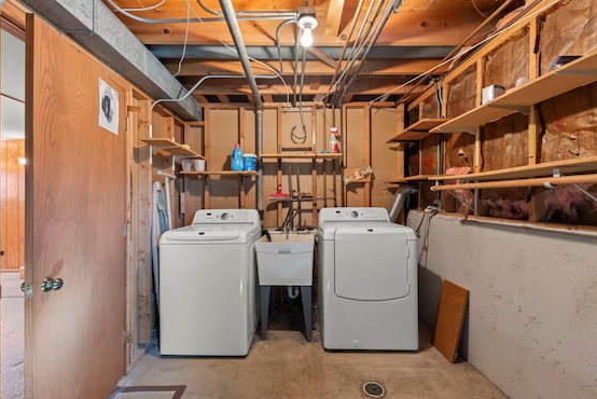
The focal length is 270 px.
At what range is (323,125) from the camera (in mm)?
3213

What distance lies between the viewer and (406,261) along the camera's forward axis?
7.00ft

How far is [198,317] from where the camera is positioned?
6.77 feet

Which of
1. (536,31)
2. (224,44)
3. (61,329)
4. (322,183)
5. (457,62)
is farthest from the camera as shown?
(322,183)

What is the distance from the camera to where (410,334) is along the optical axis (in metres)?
2.15

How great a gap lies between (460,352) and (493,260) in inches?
32.9

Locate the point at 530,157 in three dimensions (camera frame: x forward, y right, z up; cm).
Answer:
(162, 135, 24)

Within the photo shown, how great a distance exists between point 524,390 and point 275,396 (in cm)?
143

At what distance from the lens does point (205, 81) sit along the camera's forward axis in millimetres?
2715

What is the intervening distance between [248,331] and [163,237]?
3.23 ft

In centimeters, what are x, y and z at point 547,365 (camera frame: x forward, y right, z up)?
(144, 127, -85)

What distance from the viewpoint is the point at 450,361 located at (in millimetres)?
2048

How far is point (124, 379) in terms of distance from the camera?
6.07 ft

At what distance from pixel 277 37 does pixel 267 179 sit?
1.64m

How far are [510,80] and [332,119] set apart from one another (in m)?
1.76

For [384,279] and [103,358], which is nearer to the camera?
[103,358]

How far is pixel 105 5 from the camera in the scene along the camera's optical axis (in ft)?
4.98

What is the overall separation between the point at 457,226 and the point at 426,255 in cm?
57

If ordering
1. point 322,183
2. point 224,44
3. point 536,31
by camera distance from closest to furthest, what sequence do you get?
point 536,31 < point 224,44 < point 322,183

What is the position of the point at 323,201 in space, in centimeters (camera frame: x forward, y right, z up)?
(319, 29, -2)

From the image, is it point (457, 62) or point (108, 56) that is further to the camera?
point (457, 62)

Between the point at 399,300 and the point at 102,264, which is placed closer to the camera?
the point at 102,264

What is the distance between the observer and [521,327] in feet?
5.27
